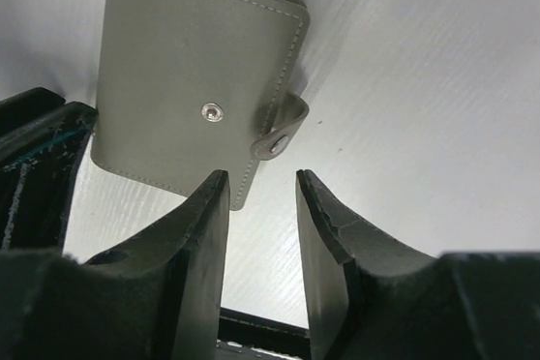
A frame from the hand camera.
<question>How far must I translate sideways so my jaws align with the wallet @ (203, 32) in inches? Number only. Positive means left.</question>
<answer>0.9</answer>
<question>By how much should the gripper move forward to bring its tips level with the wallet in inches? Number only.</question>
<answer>1.8</answer>
